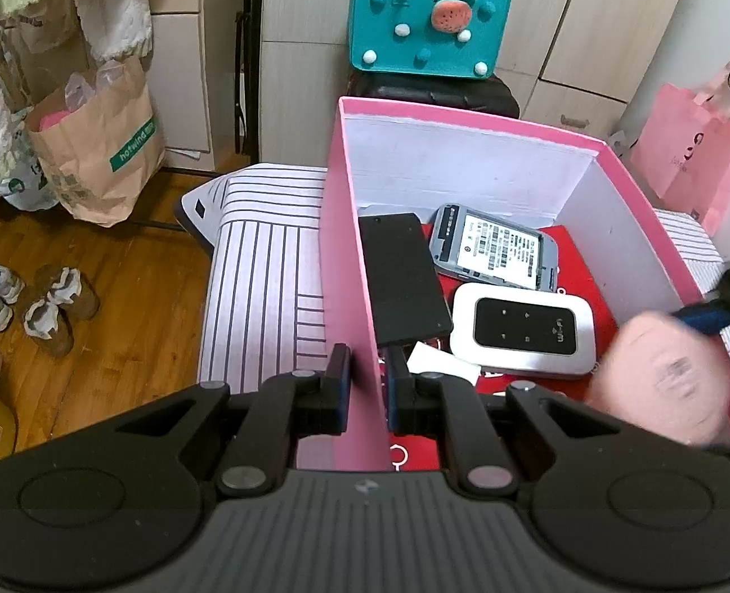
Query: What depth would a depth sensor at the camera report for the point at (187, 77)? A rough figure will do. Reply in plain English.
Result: The distance between the camera and the point at (187, 77) comes out to 96 centimeters.
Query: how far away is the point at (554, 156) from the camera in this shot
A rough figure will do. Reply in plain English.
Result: The distance from the camera to the point at (554, 156) is 28 centimeters.
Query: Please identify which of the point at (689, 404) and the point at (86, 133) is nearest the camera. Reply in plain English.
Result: Measured from the camera, the closer of the point at (689, 404) and the point at (86, 133) is the point at (689, 404).
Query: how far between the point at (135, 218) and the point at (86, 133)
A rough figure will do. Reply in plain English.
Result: A straight line from the point at (135, 218) to the point at (86, 133) would be 36 centimeters long.
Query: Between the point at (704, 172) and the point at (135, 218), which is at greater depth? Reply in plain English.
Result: When the point at (704, 172) and the point at (135, 218) are compared by camera distance, the farther is the point at (135, 218).
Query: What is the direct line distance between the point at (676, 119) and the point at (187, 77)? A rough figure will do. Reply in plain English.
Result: The direct distance between the point at (676, 119) and the point at (187, 77) works out to 129 centimeters.
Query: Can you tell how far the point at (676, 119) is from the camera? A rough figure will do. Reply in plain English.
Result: Looking through the camera, the point at (676, 119) is about 75 centimeters away.
